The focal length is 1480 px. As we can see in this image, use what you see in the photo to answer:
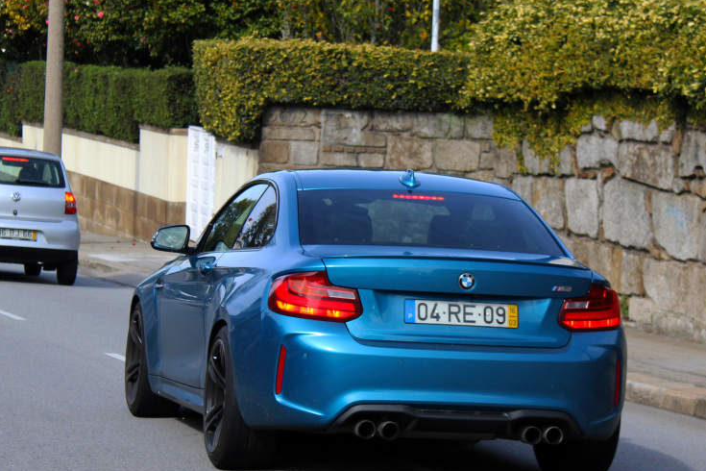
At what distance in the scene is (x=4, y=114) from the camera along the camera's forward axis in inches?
1609

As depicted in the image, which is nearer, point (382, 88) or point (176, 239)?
point (176, 239)

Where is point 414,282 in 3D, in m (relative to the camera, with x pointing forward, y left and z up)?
(6.65, -0.28, -0.21)

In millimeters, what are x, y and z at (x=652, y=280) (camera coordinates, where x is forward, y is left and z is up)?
(14790, -2985, -446)

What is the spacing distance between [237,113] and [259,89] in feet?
1.71

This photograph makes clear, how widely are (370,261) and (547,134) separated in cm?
1025

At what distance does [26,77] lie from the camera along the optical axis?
37.9m

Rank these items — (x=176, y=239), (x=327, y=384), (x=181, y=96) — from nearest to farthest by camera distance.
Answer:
(x=327, y=384), (x=176, y=239), (x=181, y=96)

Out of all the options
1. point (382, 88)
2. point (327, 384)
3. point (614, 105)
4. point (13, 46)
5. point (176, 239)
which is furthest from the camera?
point (13, 46)

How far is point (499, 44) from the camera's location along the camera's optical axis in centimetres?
1710

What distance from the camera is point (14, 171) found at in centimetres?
1919

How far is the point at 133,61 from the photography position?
34631 mm

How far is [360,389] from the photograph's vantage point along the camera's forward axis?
6551mm

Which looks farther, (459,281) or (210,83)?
(210,83)

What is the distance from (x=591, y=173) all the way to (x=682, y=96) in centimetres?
199

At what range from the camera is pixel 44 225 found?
19.0 m

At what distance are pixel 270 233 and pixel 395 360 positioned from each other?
1146 mm

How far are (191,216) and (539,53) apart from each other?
9.77 meters

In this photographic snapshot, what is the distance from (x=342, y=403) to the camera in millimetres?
6553

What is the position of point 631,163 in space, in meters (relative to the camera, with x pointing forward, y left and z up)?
(14.99, -2.81, 0.72)

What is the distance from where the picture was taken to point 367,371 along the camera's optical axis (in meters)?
6.55

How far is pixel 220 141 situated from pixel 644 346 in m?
10.2

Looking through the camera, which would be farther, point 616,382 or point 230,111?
point 230,111
